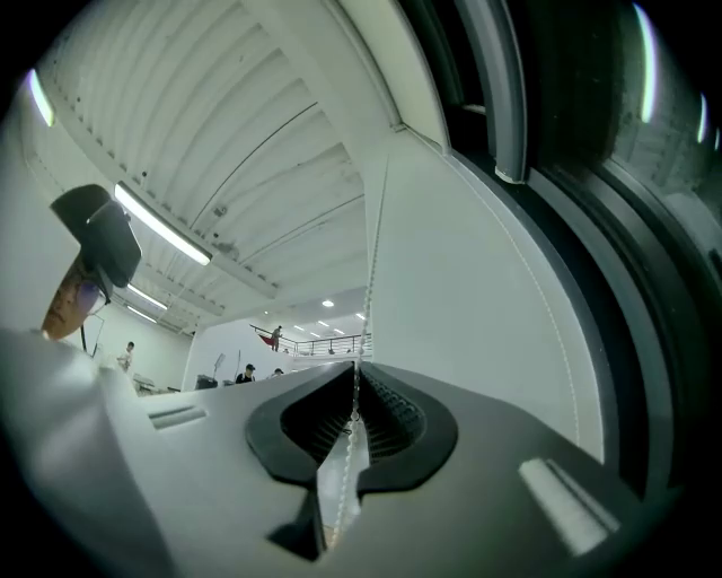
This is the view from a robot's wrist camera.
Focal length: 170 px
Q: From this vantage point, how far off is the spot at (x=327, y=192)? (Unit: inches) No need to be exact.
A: It's 45 in away.
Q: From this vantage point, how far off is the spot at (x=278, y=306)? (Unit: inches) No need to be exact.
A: It's 85 in away.
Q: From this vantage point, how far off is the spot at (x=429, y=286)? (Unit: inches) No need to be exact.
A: It's 8 in away.
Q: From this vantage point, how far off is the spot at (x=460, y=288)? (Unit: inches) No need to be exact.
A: It's 7 in away.
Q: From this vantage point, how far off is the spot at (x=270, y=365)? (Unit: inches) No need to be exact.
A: It's 164 in away.
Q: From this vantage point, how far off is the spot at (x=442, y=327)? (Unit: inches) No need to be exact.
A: It's 7 in away.
